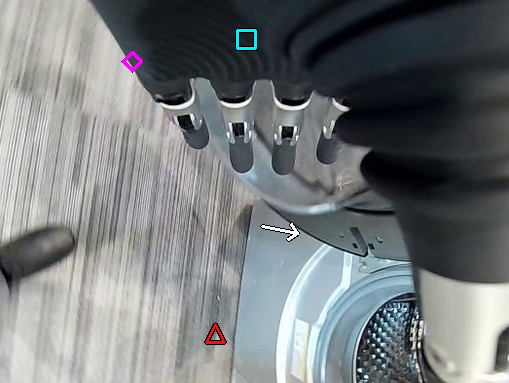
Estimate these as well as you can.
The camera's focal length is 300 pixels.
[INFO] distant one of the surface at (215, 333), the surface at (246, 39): The surface at (215, 333)
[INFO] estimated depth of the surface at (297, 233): 51.7 cm
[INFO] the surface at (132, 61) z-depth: 9.1 cm
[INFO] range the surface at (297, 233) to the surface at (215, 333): 31.0 cm
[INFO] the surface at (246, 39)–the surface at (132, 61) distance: 3.5 cm
